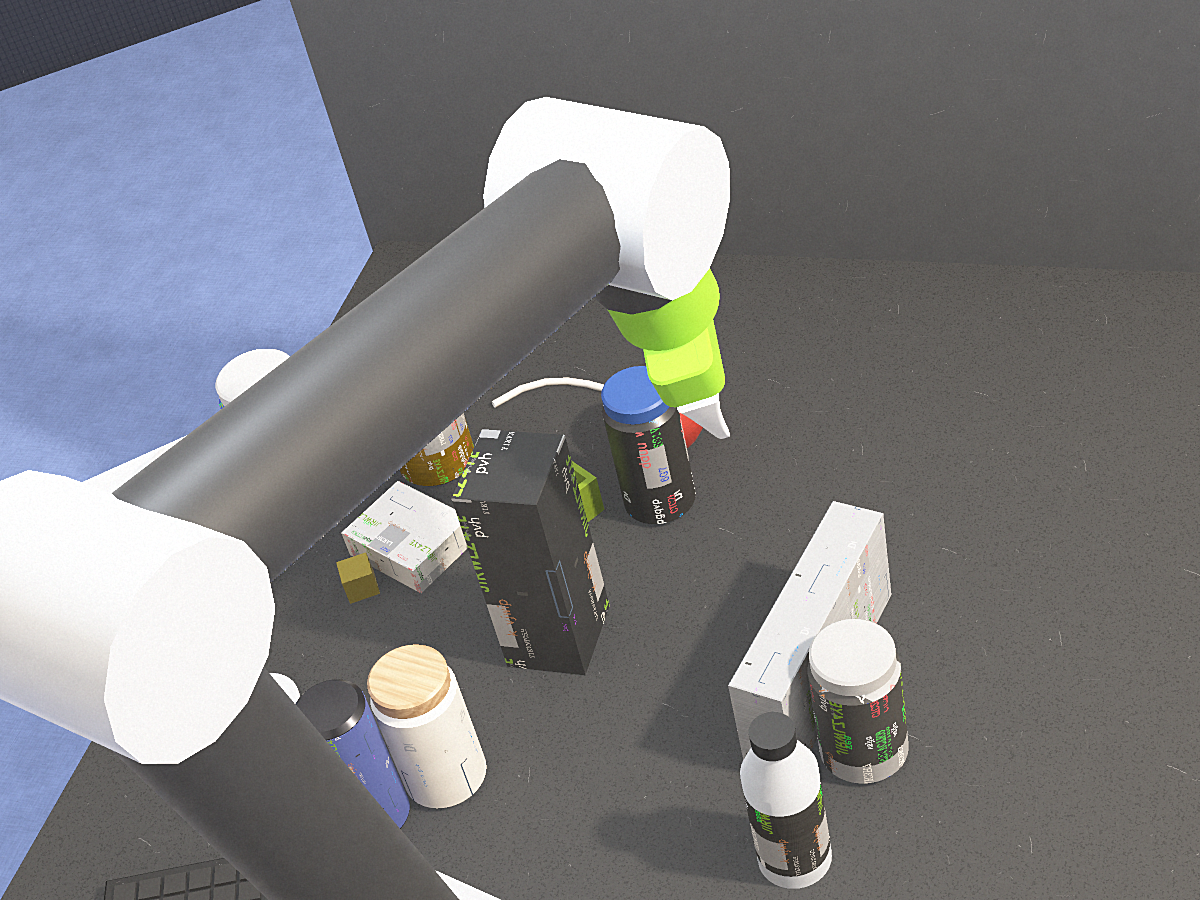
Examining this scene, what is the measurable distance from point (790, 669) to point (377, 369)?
18.65 inches

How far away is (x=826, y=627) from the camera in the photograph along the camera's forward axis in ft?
4.127

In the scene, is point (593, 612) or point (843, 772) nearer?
point (843, 772)

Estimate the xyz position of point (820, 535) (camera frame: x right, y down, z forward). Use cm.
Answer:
(16.4, 6.4, 135.0)

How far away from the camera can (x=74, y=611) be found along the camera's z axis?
0.758m

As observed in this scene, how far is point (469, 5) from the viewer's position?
1.643m

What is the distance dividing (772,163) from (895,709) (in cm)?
61.4

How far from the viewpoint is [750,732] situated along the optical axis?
1169 mm

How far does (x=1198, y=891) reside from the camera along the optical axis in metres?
1.193

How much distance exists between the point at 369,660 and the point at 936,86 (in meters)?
0.687

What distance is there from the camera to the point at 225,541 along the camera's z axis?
79.0 centimetres

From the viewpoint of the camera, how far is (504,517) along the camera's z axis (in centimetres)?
130.4

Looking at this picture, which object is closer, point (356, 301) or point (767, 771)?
point (767, 771)

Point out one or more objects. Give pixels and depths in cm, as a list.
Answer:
- box [805, 608]: 130.2 cm
- bottle [785, 804]: 118.0 cm

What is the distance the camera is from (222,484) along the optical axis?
834 millimetres

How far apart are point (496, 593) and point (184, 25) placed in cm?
253.0

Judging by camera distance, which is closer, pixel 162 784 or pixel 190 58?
pixel 162 784

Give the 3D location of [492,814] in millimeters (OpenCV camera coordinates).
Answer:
(-79, 269, 1337)
